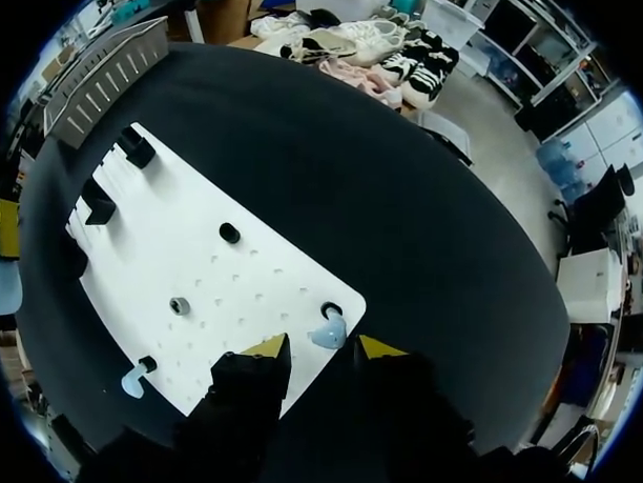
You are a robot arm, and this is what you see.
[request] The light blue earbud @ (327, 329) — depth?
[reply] 0.105 metres.
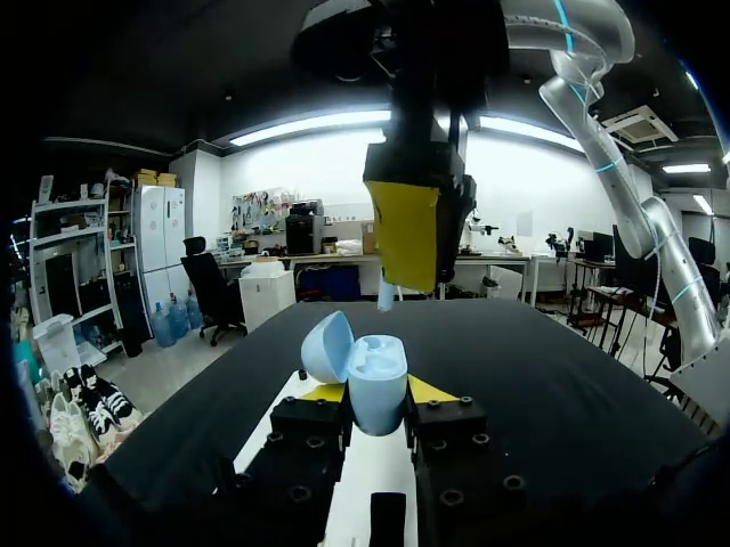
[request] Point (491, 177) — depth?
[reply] 2.701 metres.
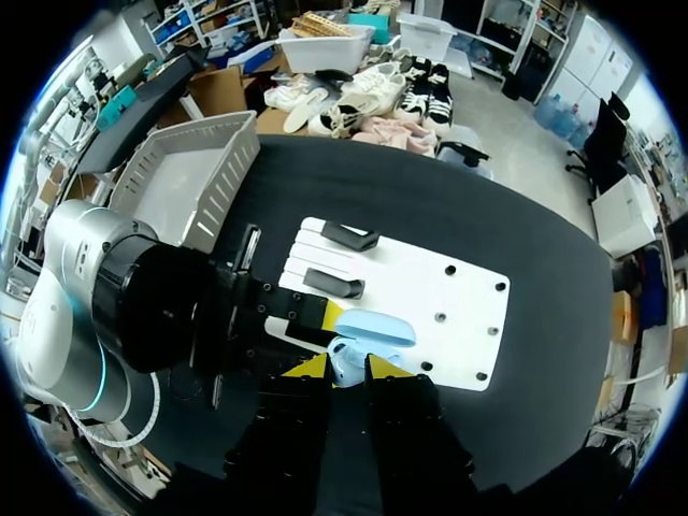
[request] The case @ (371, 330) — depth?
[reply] 0.118 metres.
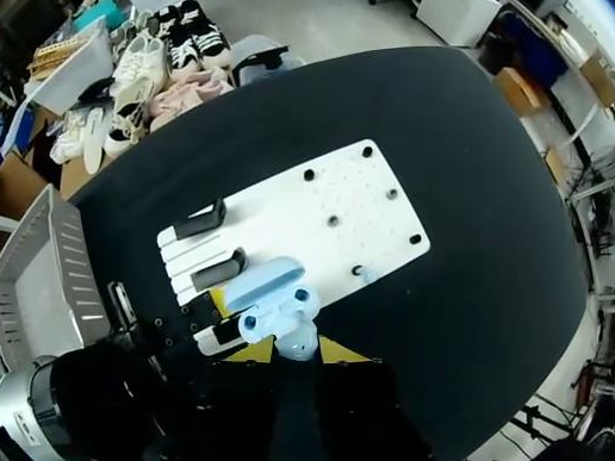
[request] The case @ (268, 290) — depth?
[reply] 0.134 metres.
